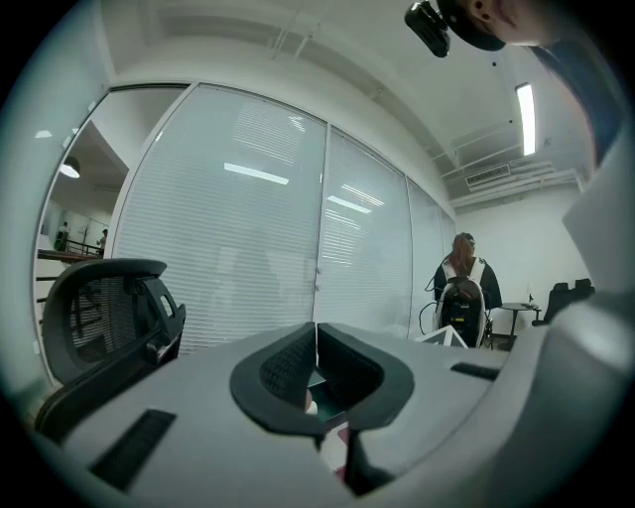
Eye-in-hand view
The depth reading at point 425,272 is 159.1 centimeters.
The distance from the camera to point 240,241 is 67.5 centimeters.
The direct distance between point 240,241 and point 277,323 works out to 45.8 centimeters.
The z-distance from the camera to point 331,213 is 96.3 centimeters.
